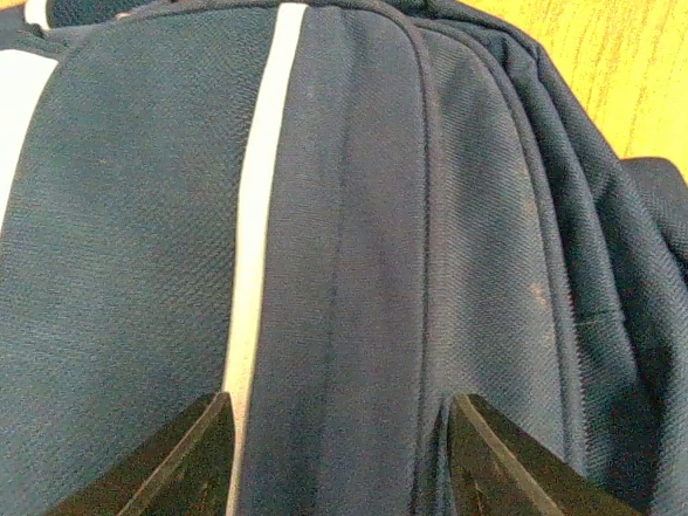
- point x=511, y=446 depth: 67 mm.
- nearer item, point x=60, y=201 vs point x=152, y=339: Point x=152, y=339.
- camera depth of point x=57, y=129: 165 mm.
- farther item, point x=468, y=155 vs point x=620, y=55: Point x=620, y=55.
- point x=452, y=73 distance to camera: 145 mm.
